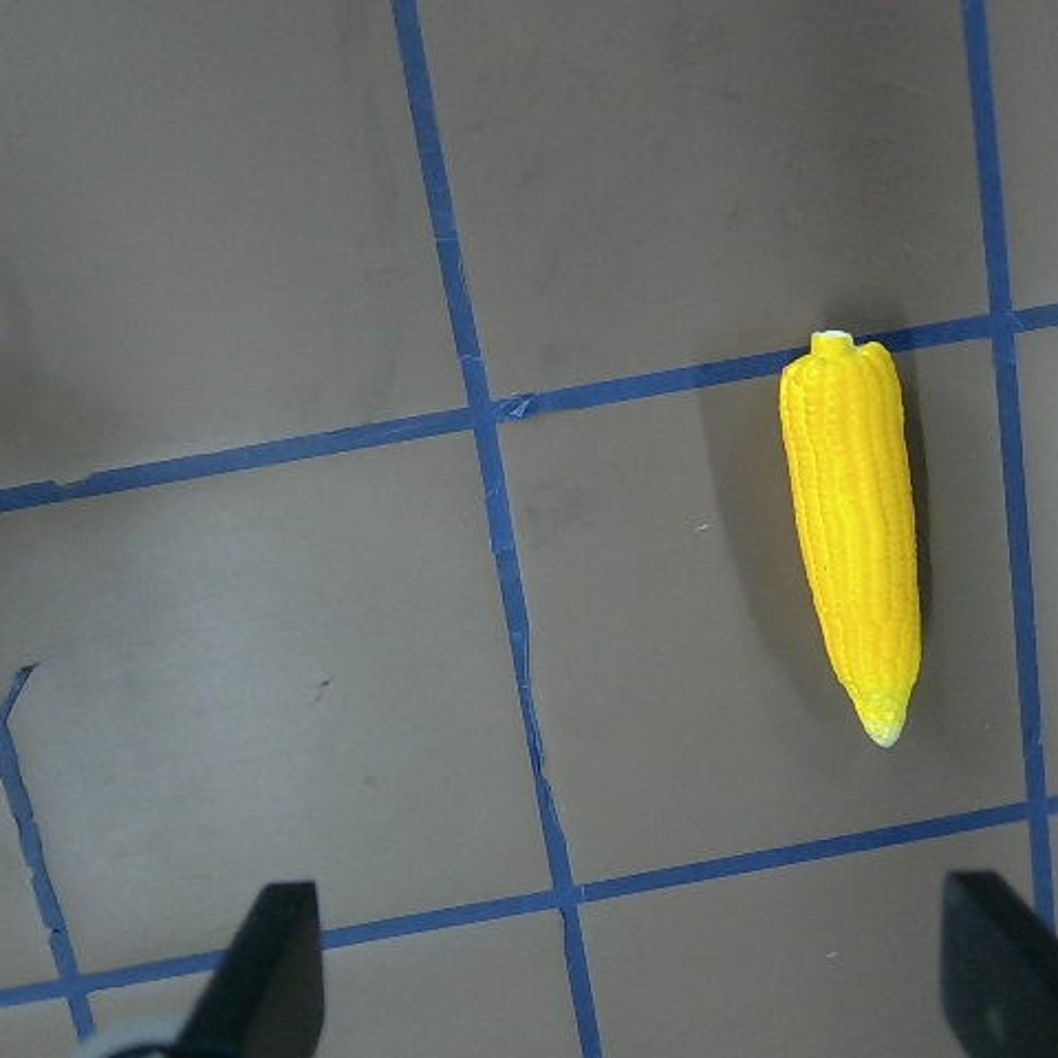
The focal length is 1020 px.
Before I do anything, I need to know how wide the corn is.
It's about 47mm across.
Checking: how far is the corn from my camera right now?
About 421mm from the camera.
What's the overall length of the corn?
Best guess, 190mm.
